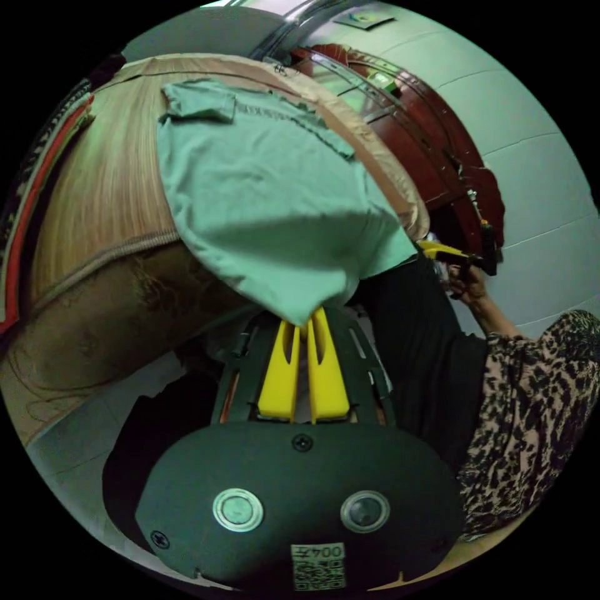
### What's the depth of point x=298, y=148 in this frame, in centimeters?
28.4 centimeters or so.

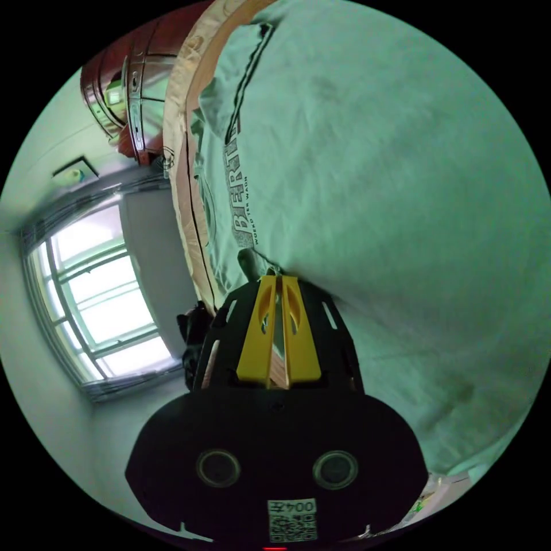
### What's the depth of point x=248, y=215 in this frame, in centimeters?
19.8 centimeters or so.

